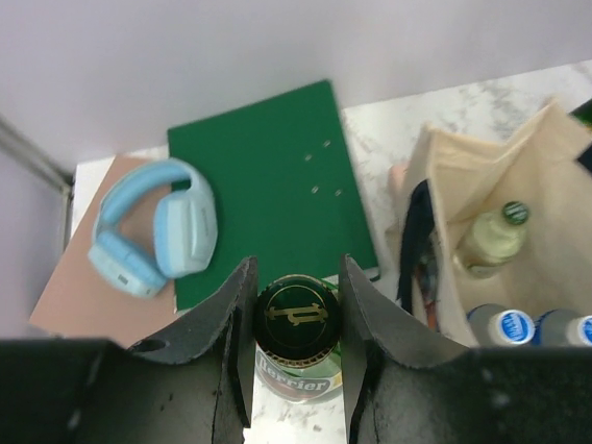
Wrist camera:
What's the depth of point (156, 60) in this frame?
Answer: Point (156, 60) sits about 563 mm away.
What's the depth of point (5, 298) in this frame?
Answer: Maybe 588 mm.
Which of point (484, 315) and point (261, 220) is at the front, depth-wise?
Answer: Point (484, 315) is nearer.
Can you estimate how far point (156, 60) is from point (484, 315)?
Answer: Somewhere around 517 mm.
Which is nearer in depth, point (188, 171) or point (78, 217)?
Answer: Point (188, 171) sits closer.
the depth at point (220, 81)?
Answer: The depth is 616 mm.
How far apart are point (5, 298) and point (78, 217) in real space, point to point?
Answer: That's roughly 163 mm.
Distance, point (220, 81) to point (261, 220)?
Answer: About 222 mm.
